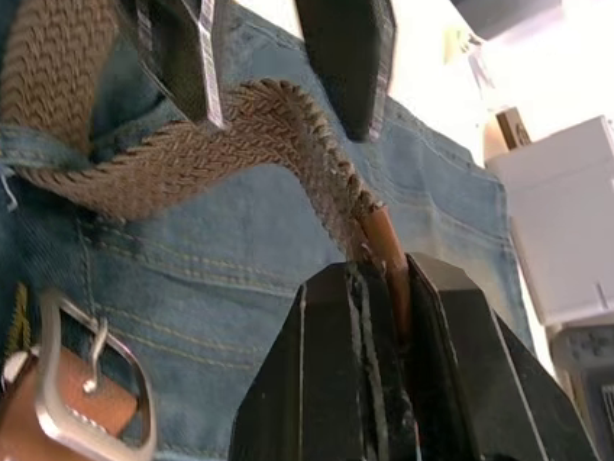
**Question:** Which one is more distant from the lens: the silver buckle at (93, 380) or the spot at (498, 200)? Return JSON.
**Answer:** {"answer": "spot at (498, 200)"}

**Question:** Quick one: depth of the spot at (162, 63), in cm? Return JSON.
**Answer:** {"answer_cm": 10.7}

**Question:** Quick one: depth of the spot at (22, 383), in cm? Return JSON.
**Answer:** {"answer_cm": 13.4}

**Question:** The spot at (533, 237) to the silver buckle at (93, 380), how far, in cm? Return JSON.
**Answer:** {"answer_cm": 48.4}

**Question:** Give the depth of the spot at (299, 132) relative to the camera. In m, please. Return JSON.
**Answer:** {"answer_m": 0.123}

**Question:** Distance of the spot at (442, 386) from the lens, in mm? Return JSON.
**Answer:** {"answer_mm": 64}

